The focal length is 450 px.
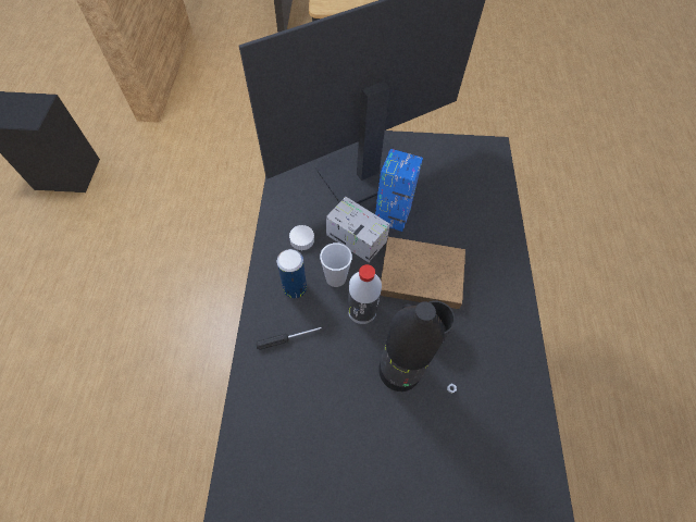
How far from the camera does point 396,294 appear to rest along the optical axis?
1002mm

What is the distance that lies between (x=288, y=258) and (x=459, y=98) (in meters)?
2.110

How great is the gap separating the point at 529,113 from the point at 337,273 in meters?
2.128

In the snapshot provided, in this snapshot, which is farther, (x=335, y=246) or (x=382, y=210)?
(x=382, y=210)

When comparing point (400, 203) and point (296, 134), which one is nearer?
point (296, 134)

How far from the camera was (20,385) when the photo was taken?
1.769m

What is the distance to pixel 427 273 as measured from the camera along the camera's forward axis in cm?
102.0

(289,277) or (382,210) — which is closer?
(289,277)

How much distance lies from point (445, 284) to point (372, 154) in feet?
1.195

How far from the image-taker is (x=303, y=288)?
996mm

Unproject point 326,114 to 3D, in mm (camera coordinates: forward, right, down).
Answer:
(957, -45, -310)

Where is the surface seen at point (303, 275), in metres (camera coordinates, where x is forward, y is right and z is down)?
(0.955, -0.093, 0.031)

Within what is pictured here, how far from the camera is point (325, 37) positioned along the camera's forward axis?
804 millimetres

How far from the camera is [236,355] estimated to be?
0.948 meters

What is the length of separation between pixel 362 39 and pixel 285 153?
0.920 ft

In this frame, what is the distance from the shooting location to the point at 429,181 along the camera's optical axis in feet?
3.908

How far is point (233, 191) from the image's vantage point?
226.1 cm
